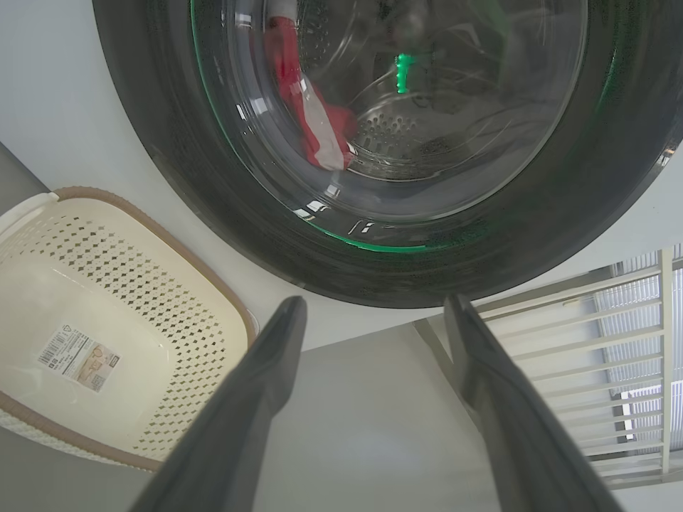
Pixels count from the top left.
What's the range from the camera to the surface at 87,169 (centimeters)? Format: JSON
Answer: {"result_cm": 42.8}
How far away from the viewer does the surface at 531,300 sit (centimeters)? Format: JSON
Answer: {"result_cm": 140.1}
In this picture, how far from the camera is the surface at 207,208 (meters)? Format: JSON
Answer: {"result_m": 0.377}
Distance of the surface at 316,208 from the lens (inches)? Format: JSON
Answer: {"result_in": 15.2}
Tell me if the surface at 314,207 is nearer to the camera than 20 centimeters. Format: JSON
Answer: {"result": false}
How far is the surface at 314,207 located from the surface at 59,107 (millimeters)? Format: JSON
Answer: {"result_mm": 297}
